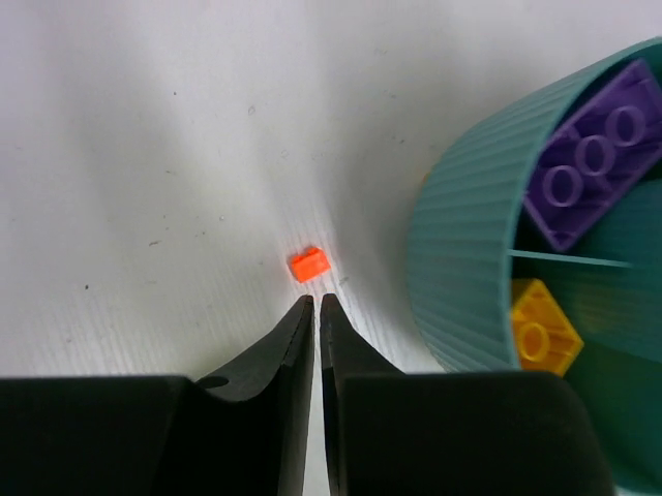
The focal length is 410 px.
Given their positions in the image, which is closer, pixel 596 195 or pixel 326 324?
pixel 326 324

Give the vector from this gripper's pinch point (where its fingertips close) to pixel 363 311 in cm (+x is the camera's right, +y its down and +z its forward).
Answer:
(2.0, 1.1, 5.3)

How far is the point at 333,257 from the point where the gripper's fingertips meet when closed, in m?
0.051

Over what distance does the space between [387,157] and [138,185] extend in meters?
0.115

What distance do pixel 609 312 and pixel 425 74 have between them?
0.137 metres

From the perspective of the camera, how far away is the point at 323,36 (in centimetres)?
19.0

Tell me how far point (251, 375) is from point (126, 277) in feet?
0.405

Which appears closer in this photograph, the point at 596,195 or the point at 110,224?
the point at 596,195

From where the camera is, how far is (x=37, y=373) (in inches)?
6.67

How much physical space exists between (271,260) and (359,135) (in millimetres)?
73

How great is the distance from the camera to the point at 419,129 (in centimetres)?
20.4

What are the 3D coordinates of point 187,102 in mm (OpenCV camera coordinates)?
(-64, -65, 178)

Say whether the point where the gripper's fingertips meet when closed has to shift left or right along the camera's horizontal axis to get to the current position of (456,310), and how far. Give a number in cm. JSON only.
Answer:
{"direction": "right", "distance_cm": 4.6}

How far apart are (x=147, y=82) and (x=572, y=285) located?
0.186m

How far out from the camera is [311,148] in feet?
0.629

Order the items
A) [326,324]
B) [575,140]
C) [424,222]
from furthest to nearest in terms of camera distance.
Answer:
[424,222], [575,140], [326,324]

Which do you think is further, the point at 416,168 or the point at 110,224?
the point at 416,168

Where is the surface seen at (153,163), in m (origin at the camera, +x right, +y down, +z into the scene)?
(-0.078, -0.038, 0.176)

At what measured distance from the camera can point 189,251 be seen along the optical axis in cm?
18.1

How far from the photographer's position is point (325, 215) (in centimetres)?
19.5

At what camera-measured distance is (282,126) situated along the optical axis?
188 mm

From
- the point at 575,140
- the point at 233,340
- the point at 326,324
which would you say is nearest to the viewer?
the point at 326,324

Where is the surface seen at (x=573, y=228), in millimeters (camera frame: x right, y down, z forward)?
(77, -7, 130)

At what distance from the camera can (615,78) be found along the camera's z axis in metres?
0.126

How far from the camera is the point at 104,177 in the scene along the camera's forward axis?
172 millimetres

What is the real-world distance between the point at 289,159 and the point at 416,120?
0.221 ft

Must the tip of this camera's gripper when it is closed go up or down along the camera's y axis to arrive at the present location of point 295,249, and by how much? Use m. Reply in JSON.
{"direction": "up", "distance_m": 0.020}
